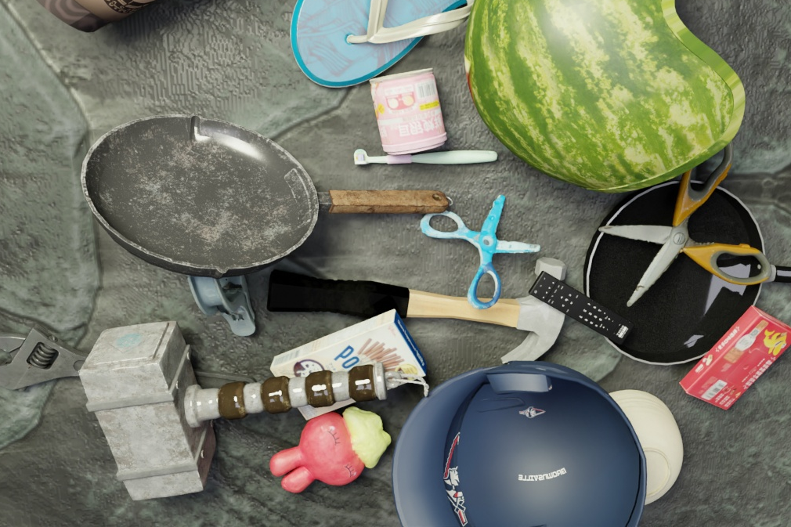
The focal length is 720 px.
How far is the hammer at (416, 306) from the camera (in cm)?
80.2
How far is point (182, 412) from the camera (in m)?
0.701
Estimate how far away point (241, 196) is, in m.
0.684
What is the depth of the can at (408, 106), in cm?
73.1
